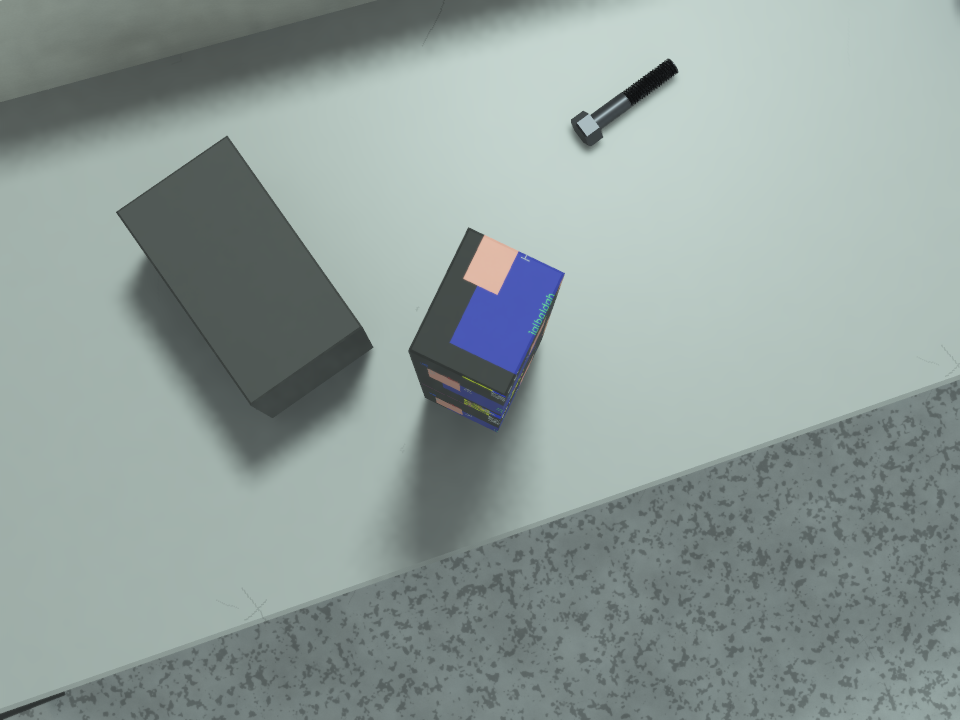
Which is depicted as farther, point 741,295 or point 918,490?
point 918,490

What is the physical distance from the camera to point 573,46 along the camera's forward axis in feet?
2.558

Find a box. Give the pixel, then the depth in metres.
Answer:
(245, 279), 0.692 metres

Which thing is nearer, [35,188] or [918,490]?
[35,188]

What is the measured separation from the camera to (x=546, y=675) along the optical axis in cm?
161.3

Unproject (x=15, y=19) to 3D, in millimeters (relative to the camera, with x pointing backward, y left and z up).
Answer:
(-682, 175, 128)

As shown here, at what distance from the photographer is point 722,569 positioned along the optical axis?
1622mm

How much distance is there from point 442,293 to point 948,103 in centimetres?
31.1

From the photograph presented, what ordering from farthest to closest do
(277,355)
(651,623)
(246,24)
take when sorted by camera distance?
1. (651,623)
2. (246,24)
3. (277,355)

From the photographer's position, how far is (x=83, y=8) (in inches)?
27.18

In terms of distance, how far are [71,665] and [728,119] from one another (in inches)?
14.18

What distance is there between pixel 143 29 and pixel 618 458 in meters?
0.263

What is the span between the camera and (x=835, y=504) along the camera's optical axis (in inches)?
64.10

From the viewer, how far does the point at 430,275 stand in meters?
0.770

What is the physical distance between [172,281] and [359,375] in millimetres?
106

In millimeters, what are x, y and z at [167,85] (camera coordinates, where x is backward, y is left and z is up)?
(-777, 134, 118)

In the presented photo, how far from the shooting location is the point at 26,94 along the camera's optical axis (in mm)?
776

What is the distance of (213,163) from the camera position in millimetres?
697
